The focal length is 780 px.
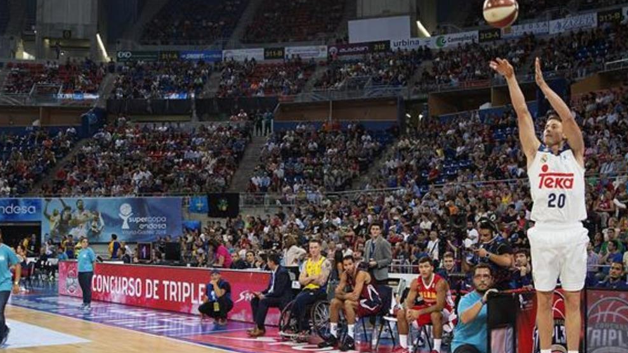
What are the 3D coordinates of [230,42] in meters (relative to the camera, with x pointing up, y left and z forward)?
(7.77, 4.82, 45.03)

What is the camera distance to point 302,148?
1266 inches

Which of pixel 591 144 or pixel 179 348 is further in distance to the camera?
pixel 591 144

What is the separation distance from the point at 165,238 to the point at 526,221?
14.6 m

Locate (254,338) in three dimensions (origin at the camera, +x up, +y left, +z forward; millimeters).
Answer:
(-2677, 992, 12892)

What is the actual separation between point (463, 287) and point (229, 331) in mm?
4428

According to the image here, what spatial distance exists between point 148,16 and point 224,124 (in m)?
15.0

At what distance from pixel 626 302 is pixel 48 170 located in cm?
3015

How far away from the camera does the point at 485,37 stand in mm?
36195

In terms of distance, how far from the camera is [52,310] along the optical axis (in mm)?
17499

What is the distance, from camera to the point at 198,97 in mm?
38351

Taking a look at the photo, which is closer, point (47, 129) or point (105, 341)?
point (105, 341)

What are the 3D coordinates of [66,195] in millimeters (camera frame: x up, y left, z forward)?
(-753, 9776, 30703)

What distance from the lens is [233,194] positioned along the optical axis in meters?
27.5

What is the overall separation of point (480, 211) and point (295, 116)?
65.7ft

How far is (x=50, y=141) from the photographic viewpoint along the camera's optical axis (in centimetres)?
3604

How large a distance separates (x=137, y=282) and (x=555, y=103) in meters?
14.2

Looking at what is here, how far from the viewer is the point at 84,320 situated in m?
15.3

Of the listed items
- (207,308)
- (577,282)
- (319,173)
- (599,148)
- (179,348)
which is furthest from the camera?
(319,173)

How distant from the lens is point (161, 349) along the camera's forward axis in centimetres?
1158

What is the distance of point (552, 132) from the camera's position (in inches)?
234

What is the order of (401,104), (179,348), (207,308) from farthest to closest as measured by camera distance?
(401,104)
(207,308)
(179,348)

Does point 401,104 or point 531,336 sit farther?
point 401,104
